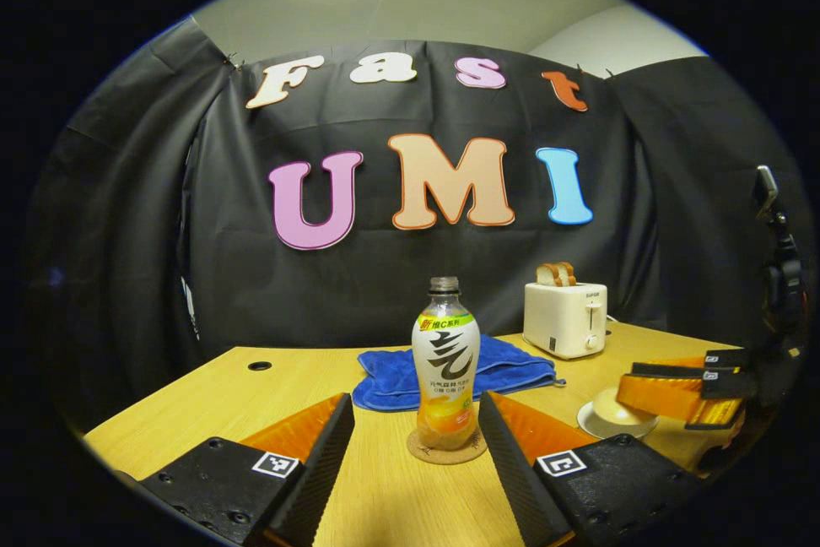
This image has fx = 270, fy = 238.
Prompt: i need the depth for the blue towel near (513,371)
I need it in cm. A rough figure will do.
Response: 39 centimeters from the camera.

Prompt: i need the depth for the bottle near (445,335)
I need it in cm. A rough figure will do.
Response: 22 centimeters from the camera.

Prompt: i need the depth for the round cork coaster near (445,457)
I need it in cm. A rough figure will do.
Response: 22 centimeters from the camera.

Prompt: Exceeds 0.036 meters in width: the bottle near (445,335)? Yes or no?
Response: Yes.

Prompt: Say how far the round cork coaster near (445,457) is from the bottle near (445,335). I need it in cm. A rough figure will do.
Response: My estimate is 16 centimeters.

